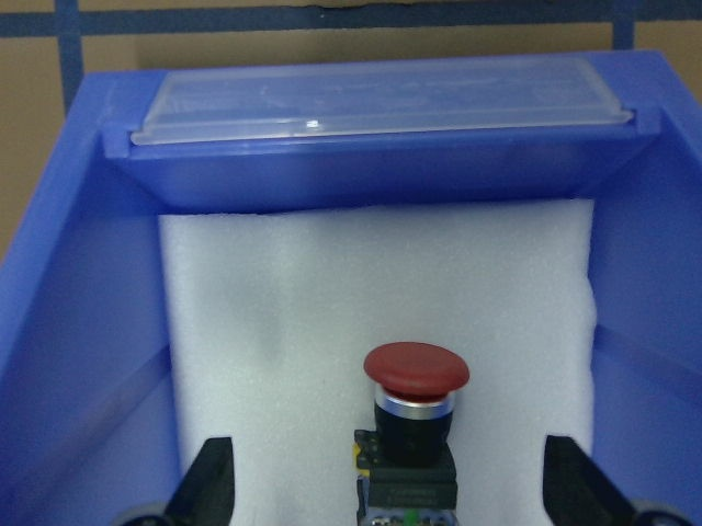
Input: Quick sanity check: is the red-capped button located at (416, 422) closer than 5 centimetres to the end effector tips? (yes/no)
Output: yes
